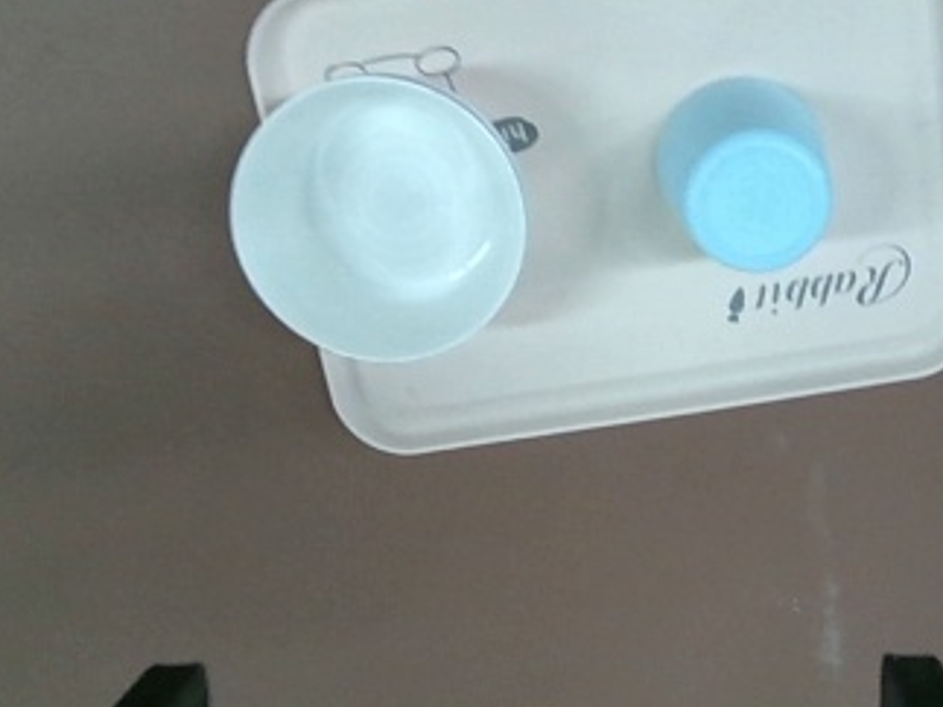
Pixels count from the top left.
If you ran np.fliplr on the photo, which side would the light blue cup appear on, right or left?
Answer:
left
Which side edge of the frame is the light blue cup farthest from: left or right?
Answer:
left
